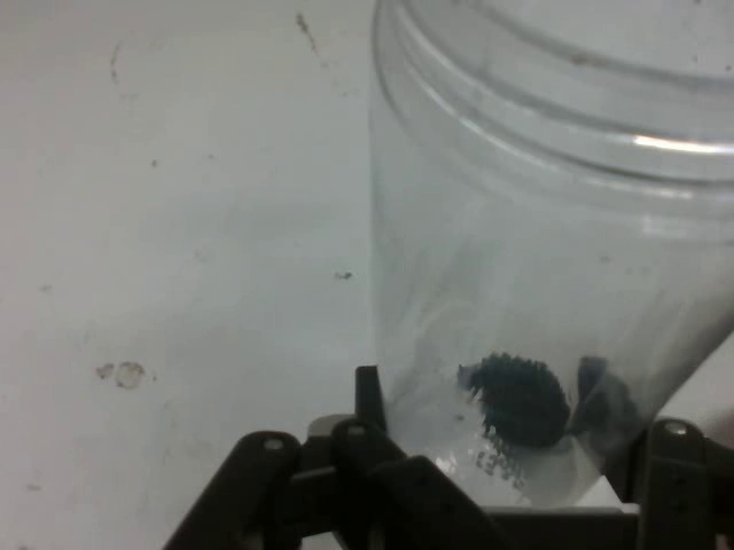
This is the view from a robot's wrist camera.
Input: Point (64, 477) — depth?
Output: Approximately 268 mm
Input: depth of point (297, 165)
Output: Approximately 361 mm
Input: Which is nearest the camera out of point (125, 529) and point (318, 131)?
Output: Point (125, 529)
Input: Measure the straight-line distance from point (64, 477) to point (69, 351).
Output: Approximately 57 mm
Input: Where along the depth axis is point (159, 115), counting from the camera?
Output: Approximately 390 mm
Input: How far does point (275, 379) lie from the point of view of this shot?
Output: Approximately 288 mm
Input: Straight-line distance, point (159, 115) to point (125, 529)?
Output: Approximately 229 mm
